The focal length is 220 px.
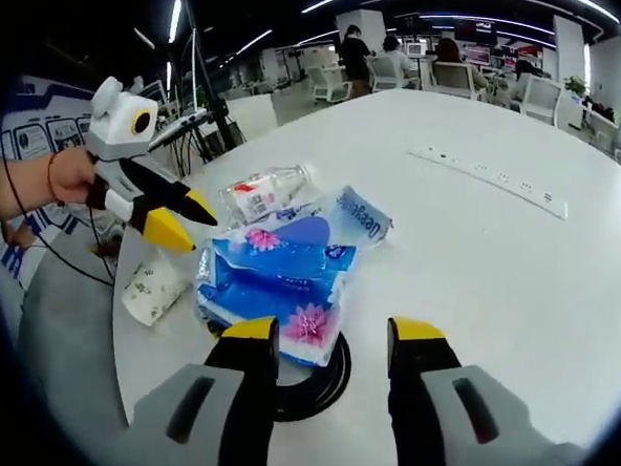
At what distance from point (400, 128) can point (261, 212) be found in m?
0.367

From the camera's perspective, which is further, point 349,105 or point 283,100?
point 283,100

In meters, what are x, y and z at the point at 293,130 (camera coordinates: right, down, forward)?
(-0.052, -0.286, 0.575)

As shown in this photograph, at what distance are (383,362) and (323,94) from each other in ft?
10.817

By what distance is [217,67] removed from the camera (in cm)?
381.8

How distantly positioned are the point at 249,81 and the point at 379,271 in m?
5.769

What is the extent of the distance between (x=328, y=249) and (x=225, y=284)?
9.9 centimetres

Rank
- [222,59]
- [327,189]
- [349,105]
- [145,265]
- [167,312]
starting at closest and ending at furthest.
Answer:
[145,265], [167,312], [327,189], [349,105], [222,59]

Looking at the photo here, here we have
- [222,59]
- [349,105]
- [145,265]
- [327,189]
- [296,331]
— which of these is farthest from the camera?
[222,59]

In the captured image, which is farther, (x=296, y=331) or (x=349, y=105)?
(x=349, y=105)

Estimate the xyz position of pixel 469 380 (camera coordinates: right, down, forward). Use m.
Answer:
(0.047, 0.048, 0.044)

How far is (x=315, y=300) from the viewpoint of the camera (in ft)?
0.491

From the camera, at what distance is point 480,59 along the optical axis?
1.517 m

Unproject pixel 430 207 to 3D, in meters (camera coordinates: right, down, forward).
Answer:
(0.143, -0.030, 0.237)

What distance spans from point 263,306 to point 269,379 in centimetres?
9.2

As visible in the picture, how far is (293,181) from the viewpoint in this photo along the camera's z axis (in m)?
0.287

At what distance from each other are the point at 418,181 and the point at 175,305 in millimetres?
360

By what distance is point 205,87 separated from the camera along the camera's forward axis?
54.1 cm

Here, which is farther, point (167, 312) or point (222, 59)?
point (222, 59)

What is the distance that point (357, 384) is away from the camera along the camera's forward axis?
0.429 ft

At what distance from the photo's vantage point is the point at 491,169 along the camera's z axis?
10.03 inches

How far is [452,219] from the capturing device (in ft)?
0.698

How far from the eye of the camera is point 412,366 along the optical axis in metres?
0.062
